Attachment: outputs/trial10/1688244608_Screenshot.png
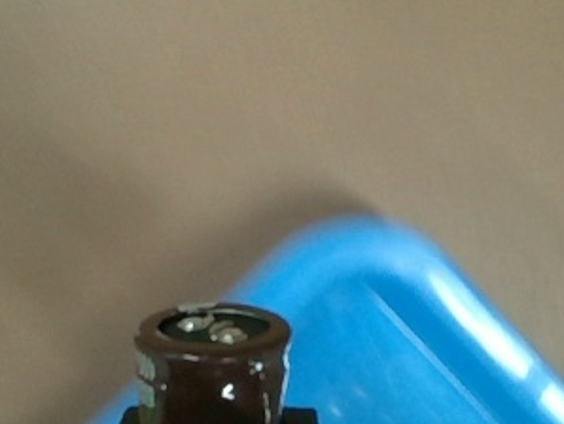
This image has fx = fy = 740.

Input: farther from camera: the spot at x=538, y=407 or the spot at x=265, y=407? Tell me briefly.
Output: Farther: the spot at x=538, y=407
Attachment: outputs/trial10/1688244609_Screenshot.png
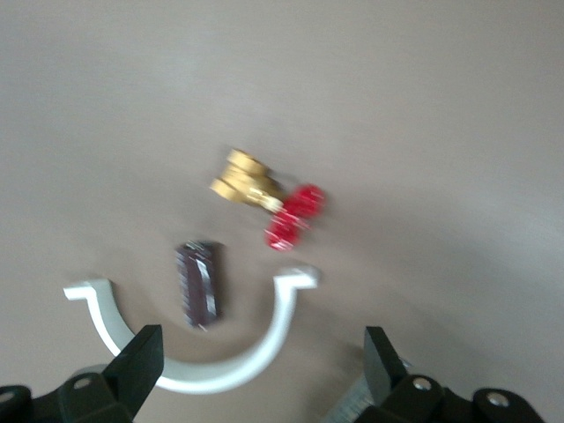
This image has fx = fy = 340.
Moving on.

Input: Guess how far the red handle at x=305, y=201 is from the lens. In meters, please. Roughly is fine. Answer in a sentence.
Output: Its depth is about 0.22 meters.
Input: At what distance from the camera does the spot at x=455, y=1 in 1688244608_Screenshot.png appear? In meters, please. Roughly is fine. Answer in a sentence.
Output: It's roughly 0.24 meters from the lens.
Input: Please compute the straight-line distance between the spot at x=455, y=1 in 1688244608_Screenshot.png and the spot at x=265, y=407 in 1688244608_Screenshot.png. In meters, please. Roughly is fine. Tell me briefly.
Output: Just about 0.16 meters.
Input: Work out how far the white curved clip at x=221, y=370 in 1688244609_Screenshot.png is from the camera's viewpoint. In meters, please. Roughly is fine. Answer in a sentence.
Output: The camera is 0.28 meters from the white curved clip at x=221, y=370 in 1688244609_Screenshot.png.
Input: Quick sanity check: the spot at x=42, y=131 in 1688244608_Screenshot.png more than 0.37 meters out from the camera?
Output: No.
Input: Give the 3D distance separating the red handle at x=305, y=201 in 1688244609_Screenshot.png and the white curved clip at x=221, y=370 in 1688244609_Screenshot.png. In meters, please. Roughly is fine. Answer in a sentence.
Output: That's roughly 0.16 meters.
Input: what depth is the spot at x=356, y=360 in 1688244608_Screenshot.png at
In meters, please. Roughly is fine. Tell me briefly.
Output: About 0.25 meters.
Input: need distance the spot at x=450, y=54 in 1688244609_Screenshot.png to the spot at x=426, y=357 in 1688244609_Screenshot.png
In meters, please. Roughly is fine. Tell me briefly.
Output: Straight line: 0.23 meters.
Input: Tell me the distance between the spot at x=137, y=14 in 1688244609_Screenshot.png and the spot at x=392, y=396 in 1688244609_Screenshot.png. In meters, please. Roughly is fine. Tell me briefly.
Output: Approximately 0.29 meters.
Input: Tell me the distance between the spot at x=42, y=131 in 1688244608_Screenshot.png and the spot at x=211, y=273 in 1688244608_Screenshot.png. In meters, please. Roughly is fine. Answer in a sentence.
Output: The distance is about 0.07 meters.
